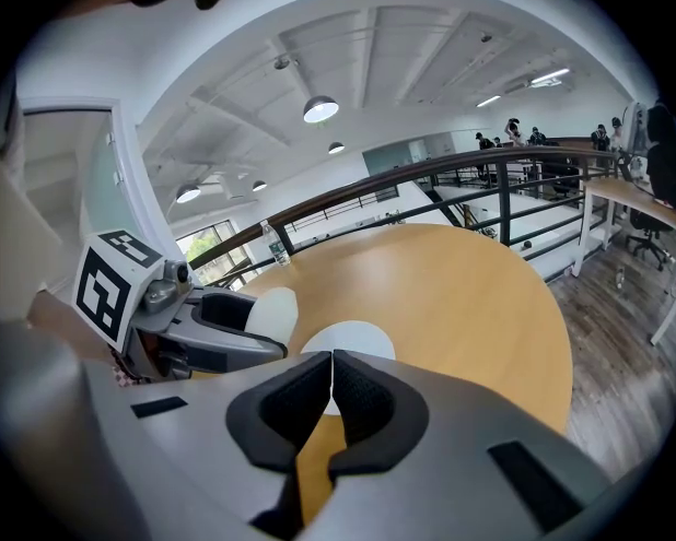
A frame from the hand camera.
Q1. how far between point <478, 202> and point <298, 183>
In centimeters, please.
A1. 580.7 centimeters

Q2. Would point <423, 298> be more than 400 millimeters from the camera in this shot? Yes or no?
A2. no

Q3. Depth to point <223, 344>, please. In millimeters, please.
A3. 100 millimeters

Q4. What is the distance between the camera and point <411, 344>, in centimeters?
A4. 21.7 centimeters

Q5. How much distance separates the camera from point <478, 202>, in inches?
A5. 134.3 inches

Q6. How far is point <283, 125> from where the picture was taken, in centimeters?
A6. 366.4 centimeters

